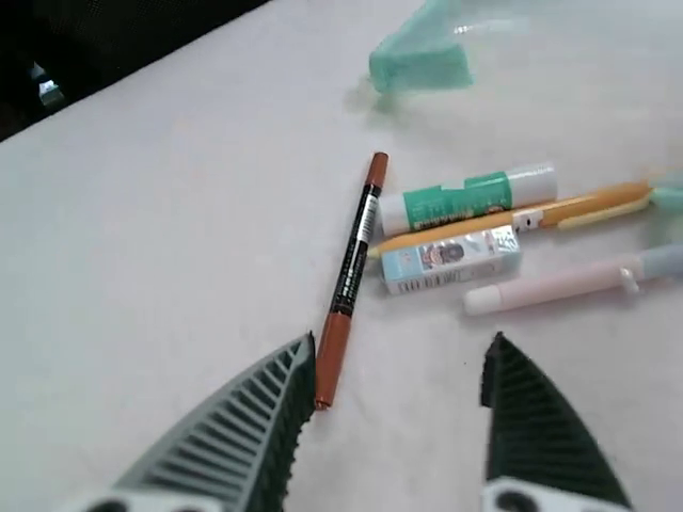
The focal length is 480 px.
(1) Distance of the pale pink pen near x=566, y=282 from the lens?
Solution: 207 millimetres.
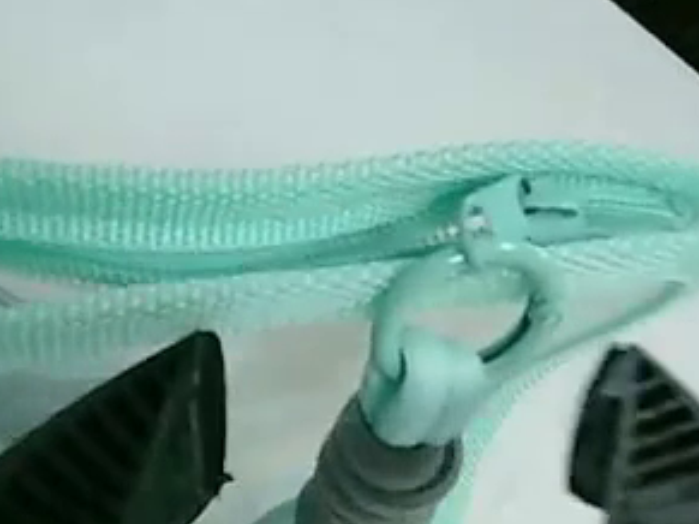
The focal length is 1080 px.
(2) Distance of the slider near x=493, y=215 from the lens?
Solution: 136 millimetres.
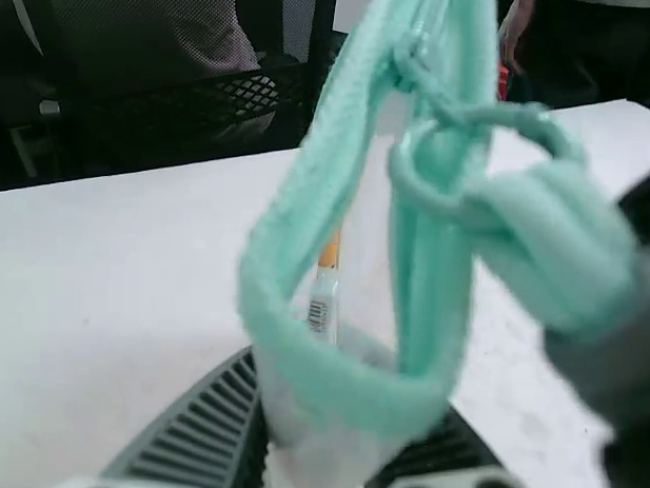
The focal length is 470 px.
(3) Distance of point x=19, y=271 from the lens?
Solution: 370 millimetres.
